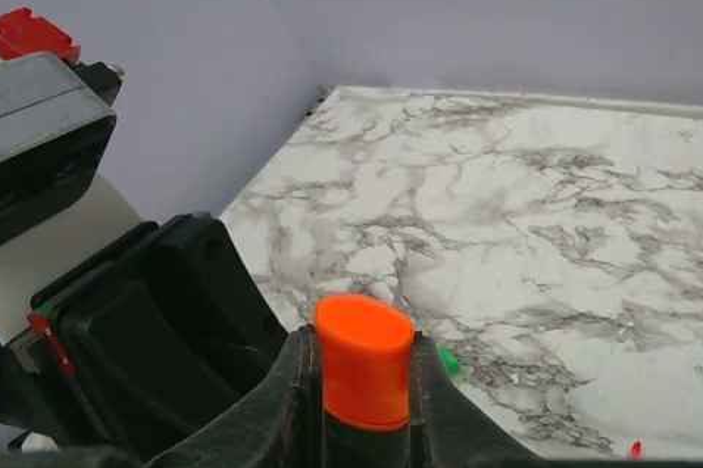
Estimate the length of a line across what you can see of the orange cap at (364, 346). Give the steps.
Real size ≈ 3.5 cm
Opposite edges: (364, 296), (364, 429)
Apparent size = 429 − 296 = 133 px
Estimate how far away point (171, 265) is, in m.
0.180
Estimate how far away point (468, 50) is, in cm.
66.0
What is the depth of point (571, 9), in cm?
54.4
